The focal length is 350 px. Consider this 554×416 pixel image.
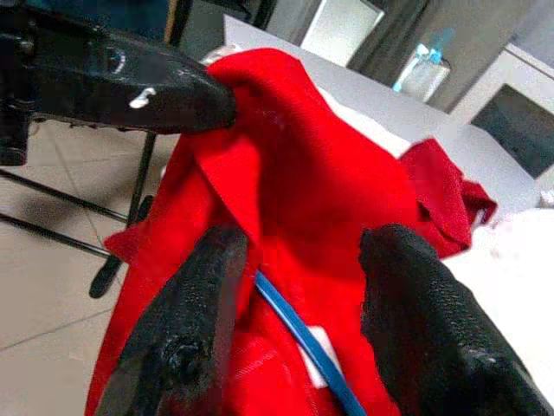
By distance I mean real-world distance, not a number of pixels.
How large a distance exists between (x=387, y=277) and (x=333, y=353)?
0.302ft

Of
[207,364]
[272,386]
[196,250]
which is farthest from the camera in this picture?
[272,386]

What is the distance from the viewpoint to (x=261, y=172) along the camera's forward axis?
6.14 inches

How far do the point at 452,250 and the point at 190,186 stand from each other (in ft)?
0.868

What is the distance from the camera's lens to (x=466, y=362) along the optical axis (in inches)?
2.24

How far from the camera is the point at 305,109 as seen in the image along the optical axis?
5.42 inches

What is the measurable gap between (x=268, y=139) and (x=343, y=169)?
3.4 centimetres

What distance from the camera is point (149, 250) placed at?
0.151m

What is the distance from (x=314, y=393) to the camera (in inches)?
5.49

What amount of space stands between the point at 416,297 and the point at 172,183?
4.48 inches

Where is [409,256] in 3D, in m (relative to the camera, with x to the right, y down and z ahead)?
(0.030, 0.012, 0.079)

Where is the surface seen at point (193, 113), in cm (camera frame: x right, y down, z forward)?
(-3.0, -3.2, 12.7)

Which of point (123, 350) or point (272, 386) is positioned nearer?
point (123, 350)

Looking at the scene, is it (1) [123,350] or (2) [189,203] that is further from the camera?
(2) [189,203]

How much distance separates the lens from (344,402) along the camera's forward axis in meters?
0.139

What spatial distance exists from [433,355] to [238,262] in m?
0.050

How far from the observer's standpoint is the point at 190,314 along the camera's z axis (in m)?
0.065

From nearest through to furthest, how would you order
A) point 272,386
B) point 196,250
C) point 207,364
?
point 207,364 → point 196,250 → point 272,386

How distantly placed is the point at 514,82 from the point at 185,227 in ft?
4.048

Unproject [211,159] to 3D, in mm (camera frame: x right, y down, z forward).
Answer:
(-27, -18, 144)

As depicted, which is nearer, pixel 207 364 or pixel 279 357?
pixel 207 364

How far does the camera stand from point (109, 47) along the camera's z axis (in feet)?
0.357

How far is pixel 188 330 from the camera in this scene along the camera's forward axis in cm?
6.2
